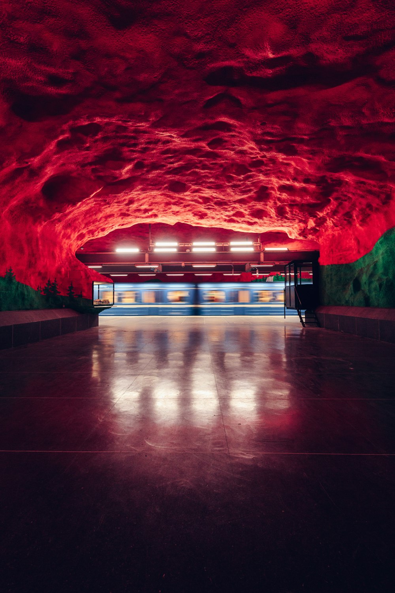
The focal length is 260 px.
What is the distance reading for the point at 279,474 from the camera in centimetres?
155

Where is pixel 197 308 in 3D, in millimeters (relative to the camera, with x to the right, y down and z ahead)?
(12, 732, 16562)

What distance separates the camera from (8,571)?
1.00 meters

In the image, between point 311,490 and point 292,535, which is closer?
point 292,535

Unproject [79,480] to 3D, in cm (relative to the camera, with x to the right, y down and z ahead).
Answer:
(-67, 105, 151)

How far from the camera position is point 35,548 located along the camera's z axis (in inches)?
43.1

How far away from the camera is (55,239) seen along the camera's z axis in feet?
25.4

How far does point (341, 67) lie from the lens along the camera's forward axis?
3.25 metres

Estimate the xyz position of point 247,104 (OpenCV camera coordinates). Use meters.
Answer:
(0.73, -2.76, 3.80)

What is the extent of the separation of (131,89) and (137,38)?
638mm

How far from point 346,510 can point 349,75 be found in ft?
14.9

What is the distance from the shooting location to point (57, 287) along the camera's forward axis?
795cm

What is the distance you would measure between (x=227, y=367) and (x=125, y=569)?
3053mm

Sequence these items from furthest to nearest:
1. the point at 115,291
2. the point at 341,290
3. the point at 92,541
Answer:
1. the point at 115,291
2. the point at 341,290
3. the point at 92,541

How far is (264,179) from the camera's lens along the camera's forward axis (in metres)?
6.26

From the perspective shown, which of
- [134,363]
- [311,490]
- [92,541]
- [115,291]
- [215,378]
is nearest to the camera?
[92,541]

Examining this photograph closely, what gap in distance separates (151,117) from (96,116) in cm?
79

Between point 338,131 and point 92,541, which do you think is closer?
point 92,541

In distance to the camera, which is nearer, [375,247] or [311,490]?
[311,490]

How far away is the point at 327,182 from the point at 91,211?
20.5 ft

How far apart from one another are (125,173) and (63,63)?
261 centimetres

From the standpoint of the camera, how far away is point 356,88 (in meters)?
3.53

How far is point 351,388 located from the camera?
3.07 metres
